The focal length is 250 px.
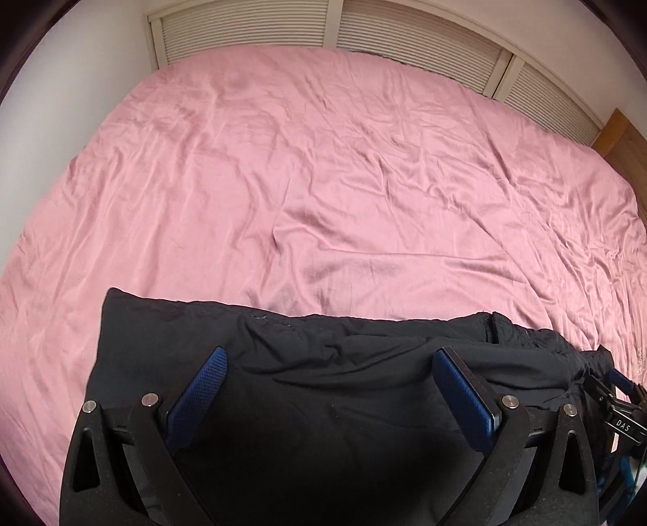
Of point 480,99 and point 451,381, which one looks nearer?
point 451,381

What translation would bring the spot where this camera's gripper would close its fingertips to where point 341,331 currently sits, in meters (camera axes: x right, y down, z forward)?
(0.008, -0.002, 0.009)

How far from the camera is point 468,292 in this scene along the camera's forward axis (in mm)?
264

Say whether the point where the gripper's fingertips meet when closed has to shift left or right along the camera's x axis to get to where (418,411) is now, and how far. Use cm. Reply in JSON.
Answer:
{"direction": "right", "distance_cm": 4.8}

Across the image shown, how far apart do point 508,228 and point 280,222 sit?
1.123ft

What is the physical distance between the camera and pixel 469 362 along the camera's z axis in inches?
4.68

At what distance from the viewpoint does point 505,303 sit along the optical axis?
0.865 ft

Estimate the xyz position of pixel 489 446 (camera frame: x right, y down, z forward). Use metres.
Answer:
(0.050, 0.053, 0.051)

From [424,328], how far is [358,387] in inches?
2.04

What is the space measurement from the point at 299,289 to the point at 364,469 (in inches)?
6.72

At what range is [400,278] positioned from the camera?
257 mm

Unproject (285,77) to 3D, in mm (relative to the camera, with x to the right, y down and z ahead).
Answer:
(-97, -451, 433)

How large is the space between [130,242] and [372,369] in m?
0.290

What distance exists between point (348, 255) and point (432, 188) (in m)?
0.178

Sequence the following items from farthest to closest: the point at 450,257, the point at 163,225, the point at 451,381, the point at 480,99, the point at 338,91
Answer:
the point at 480,99, the point at 338,91, the point at 450,257, the point at 163,225, the point at 451,381

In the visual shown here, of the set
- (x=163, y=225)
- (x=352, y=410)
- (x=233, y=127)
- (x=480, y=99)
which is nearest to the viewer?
(x=352, y=410)

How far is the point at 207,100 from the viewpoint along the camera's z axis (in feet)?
1.222

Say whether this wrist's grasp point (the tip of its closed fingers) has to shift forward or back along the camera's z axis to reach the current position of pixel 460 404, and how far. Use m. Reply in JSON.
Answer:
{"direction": "back", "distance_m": 0.052}

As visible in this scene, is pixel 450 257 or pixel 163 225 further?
pixel 450 257

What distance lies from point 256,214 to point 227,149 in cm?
13.5

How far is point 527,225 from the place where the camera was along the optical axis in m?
0.332

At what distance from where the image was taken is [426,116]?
417mm

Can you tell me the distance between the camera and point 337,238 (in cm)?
26.6

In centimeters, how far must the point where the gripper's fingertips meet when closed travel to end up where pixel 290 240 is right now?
15.0

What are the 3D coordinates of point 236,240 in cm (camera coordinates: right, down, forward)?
(-9.7, -3.6, 24.9)

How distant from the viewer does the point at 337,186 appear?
0.296m

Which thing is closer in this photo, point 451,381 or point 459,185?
point 451,381
